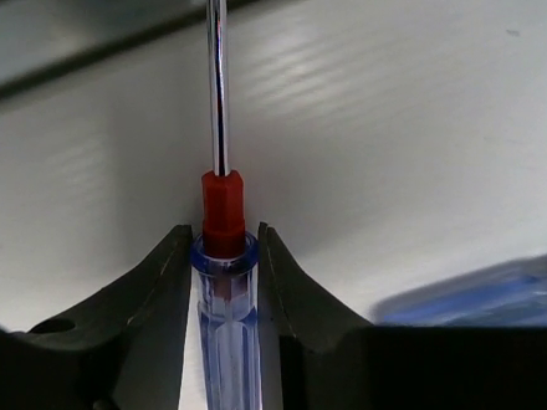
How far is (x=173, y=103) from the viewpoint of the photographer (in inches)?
5.17

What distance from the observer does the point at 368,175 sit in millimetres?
152

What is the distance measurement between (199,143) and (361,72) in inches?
1.95

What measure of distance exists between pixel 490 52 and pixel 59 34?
118mm

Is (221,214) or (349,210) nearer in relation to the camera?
(221,214)

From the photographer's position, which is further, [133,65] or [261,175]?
[261,175]

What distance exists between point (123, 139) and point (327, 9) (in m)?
0.07

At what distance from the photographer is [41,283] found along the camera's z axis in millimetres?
152

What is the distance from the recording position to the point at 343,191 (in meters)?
0.15

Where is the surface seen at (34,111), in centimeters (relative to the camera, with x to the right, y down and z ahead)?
(-6.4, -2.5, 12.6)

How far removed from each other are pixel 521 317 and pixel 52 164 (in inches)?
6.34

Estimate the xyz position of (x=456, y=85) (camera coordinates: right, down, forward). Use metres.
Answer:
(0.053, -0.035, 0.142)

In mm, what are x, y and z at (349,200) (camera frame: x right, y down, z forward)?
(24, -2, 155)

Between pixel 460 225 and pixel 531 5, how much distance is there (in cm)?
7.0

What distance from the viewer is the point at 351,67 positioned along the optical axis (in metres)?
0.14

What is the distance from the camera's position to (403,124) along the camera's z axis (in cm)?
14.5

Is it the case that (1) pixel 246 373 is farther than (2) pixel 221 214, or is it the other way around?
(1) pixel 246 373

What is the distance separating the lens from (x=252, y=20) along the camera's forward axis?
0.12 m

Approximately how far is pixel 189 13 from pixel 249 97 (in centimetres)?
2.7

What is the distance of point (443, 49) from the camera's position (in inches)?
5.36

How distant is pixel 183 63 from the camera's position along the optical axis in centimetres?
12.7
